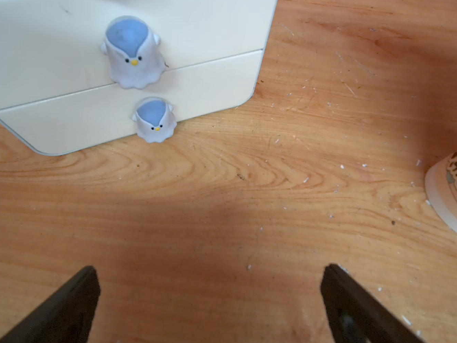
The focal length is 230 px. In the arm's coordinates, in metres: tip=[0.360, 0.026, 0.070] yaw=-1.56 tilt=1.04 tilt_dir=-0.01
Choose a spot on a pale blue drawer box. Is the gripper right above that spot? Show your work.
Pale blue drawer box: at (89, 53)
Going straight down, the gripper lands at: (206, 285)
Error right in the image ≈ -0.062 m
Error up in the image ≈ 0.093 m
Image right, in the arm's axes = (cos(yaw), sin(yaw)) = (cos(-1.56), sin(-1.56)) = (0.011, -1.000)
Image up, in the arm's axes = (-sin(yaw), cos(yaw)) = (1.000, 0.011)
Move = error right × image right + error up × image up = -0.062 × (0.011, -1.000) + 0.093 × (1.000, 0.011) = (0.092, 0.063) m
Target = tip + move = (0.360, 0.026) + (0.092, 0.063) = (0.452, 0.089) m
Distance to move = √(0.092² + 0.063²) = 0.112 m
Lined up (within 0.02 m)? 0.112 ≥ 0.02, so no
